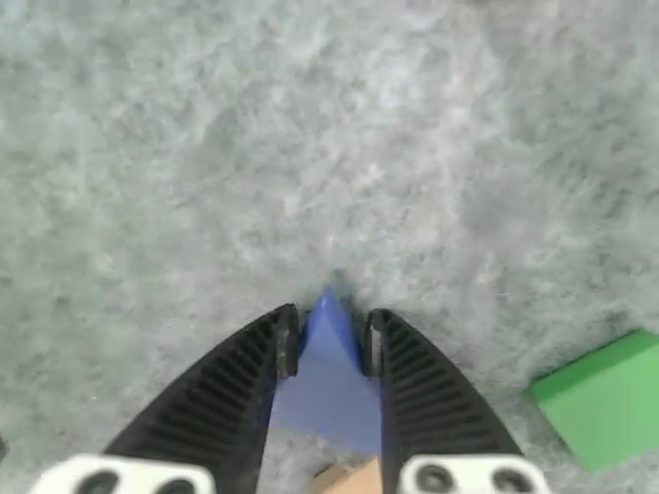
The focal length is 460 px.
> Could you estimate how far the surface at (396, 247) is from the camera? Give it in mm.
Estimated at 119 millimeters.
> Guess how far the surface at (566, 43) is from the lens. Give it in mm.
About 96 millimeters from the camera.
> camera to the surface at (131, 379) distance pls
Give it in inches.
That's 5.6 inches.
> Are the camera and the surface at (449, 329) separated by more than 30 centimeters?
no
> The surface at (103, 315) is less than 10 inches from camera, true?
yes
